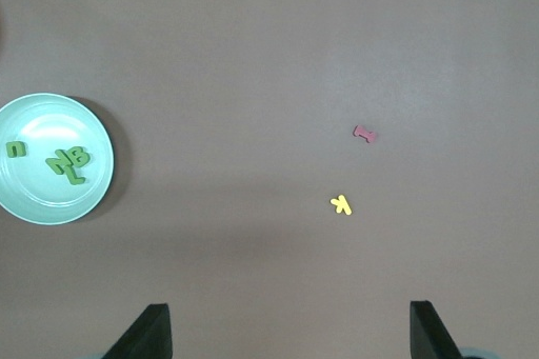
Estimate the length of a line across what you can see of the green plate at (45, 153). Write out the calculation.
True span ≈ 18.8 cm
Edge pixels: (0, 205), (92, 113)
Span in pixels = √((92 − 0)² + (205 − 113)²) = 130 px
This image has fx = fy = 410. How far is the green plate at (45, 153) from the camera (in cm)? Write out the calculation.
Depth = focal length × true span / span in pixels = 410 × 18.8 / 130 = 59.3 cm
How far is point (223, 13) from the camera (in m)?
0.58
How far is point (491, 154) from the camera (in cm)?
60.5
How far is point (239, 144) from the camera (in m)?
0.60
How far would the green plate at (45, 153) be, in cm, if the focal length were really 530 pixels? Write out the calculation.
Depth = focal length × true span / span in pixels = 530 × 18.8 / 130 = 76.6 cm
